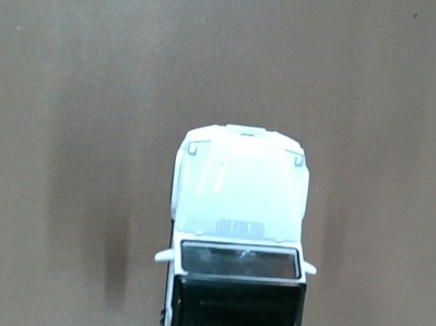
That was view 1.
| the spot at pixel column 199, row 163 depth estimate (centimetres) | 14.9 |
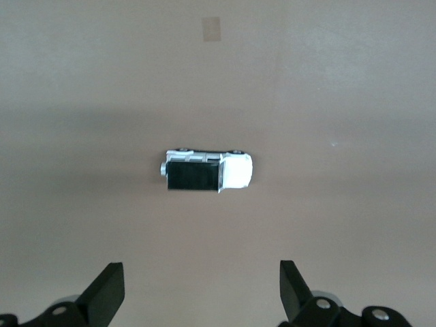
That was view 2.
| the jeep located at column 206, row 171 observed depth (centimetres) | 36.0 |
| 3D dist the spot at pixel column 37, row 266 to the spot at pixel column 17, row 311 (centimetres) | 10.6 |
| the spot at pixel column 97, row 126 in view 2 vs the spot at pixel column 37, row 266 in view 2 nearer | spot at pixel column 97, row 126 in view 2 |
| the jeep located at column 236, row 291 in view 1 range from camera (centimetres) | 12.8 |
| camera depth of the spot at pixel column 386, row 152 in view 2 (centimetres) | 41.2 |
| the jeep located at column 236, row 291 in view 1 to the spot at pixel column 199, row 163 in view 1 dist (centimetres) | 4.7 |
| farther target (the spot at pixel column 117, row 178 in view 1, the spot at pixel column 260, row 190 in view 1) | spot at pixel column 117, row 178 in view 1 |
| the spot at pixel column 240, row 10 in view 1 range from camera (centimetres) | 18.1 |
